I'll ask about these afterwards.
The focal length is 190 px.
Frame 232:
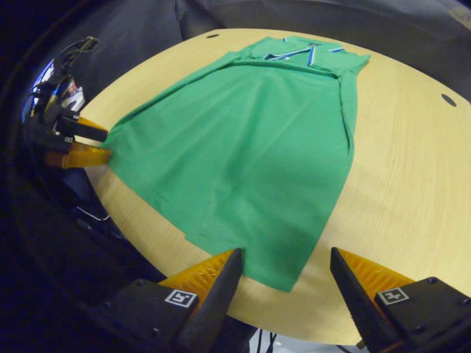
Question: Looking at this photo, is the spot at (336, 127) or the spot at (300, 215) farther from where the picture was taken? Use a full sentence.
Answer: Comparing how far the spot at (336, 127) and the spot at (300, 215) are from the camera, the farther is the spot at (336, 127).

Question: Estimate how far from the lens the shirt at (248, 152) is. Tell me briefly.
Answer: The shirt at (248, 152) sits 20.5 cm from the camera.

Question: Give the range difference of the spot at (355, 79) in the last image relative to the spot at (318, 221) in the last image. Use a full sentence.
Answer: Taking the spot at (318, 221) in the last image as the reference, the spot at (355, 79) in the last image is farther away by 8.9 cm.

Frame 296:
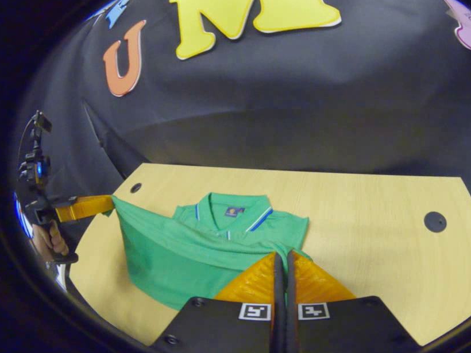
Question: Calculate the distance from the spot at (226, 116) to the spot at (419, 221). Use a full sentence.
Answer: The segment joining the spot at (226, 116) and the spot at (419, 221) has a length of 47.2 cm.

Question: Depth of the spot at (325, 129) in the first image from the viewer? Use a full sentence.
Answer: The scene depth at the spot at (325, 129) in the first image is 20.1 cm.

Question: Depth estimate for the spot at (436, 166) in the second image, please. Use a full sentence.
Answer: The range from the camera to the spot at (436, 166) in the second image is 22.2 cm.

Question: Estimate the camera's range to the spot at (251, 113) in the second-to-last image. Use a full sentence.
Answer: From the look of it, the spot at (251, 113) in the second-to-last image is 23.3 cm from the camera.

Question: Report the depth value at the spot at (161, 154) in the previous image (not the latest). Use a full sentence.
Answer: The spot at (161, 154) in the previous image (not the latest) sits 23.0 cm from the camera.

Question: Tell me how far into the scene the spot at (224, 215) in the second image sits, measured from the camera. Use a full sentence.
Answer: The spot at (224, 215) in the second image appears at a camera distance of 39.1 cm.

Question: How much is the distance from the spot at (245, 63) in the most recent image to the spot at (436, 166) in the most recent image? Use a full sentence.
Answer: From the spot at (245, 63) in the most recent image to the spot at (436, 166) in the most recent image it is 48.6 cm.

